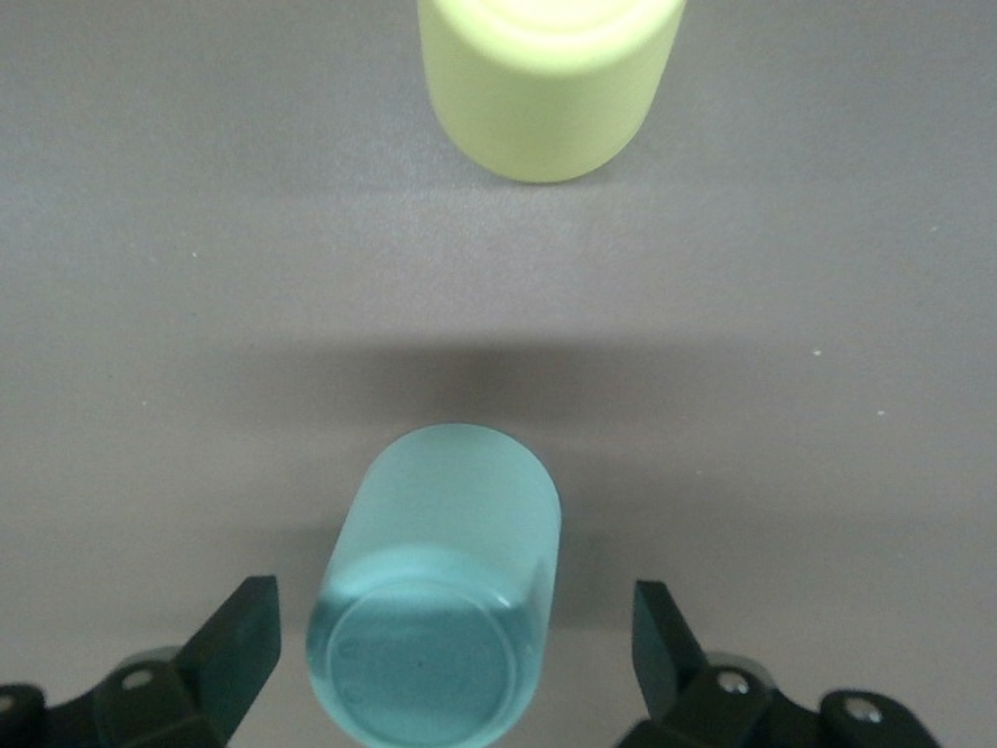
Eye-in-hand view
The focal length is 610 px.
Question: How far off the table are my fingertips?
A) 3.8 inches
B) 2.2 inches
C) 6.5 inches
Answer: B

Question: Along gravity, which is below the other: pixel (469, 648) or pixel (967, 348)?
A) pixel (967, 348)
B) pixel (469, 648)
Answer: A

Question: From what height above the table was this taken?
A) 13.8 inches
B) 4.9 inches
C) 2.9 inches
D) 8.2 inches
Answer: D

